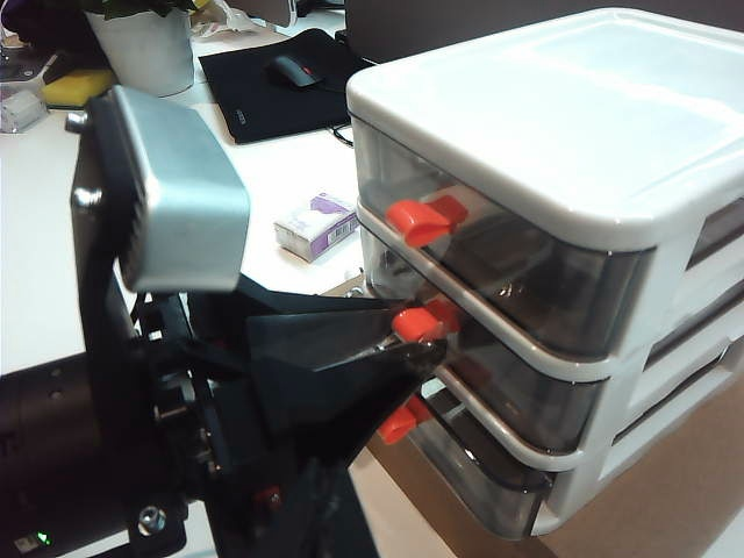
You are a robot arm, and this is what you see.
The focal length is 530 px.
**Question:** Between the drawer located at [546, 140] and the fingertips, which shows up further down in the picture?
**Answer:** the fingertips

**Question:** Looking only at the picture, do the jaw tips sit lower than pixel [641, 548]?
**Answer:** no

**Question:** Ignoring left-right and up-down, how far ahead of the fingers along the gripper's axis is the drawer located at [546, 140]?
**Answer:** 10.2 centimetres

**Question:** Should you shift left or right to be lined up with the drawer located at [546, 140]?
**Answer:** right

